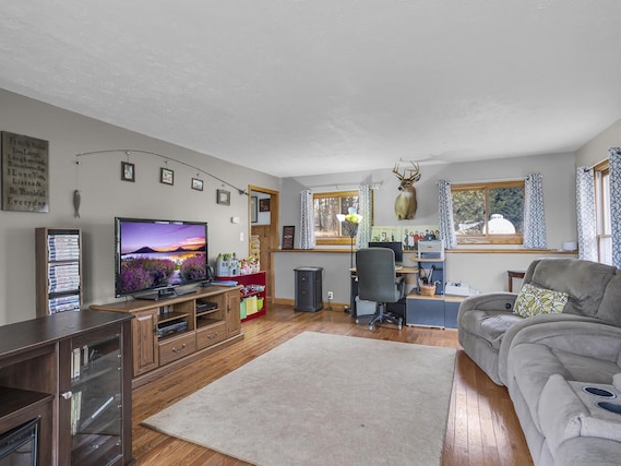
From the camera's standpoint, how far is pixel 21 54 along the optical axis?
6.83 ft

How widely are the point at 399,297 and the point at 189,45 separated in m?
3.69

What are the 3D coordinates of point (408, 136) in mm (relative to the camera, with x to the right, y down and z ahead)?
(1088, -1059, 3765)

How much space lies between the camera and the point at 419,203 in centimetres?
523

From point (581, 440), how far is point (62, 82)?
3489mm

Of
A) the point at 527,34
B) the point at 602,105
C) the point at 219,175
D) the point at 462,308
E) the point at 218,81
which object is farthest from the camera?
the point at 219,175

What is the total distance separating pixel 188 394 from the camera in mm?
2705

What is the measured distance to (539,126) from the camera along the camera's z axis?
3.39m

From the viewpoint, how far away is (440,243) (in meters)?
4.65

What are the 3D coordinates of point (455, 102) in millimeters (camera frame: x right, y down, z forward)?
(1195, -1075, 2791)

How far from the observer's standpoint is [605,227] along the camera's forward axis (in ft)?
12.6

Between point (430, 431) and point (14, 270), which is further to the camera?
point (14, 270)

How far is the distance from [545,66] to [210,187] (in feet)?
12.4

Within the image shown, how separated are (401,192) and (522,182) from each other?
5.41ft

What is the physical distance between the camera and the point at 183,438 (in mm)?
2101

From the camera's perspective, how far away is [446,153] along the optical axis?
4.47 m

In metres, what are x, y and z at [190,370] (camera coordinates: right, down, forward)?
(-1.12, 1.28, 3.22)

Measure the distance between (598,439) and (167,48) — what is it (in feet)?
8.80

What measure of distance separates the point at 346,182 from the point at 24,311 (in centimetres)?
442

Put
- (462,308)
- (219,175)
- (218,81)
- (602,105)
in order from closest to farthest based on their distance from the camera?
(218,81) < (602,105) < (462,308) < (219,175)

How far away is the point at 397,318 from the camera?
488 centimetres

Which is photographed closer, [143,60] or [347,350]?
[143,60]
